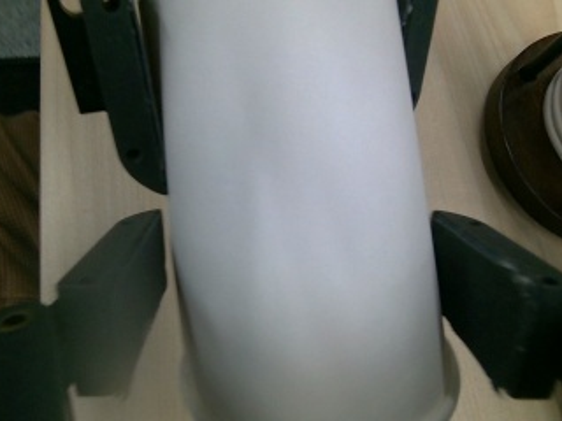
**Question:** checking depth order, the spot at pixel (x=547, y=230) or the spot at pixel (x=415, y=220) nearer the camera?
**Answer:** the spot at pixel (x=415, y=220)

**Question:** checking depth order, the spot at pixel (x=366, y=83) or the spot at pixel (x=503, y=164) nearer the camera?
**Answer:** the spot at pixel (x=366, y=83)

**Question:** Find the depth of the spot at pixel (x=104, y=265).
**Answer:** 2.6 inches

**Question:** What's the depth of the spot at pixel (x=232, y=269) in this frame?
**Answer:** 2.6 inches

